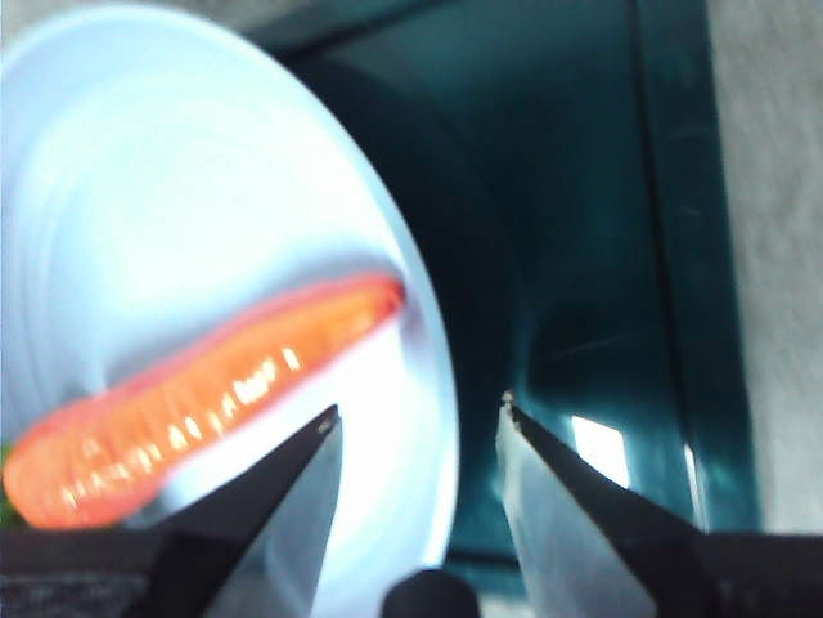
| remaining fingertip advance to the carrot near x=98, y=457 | 37 mm |
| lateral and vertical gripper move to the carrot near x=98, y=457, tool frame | 94 mm left; 29 mm down |
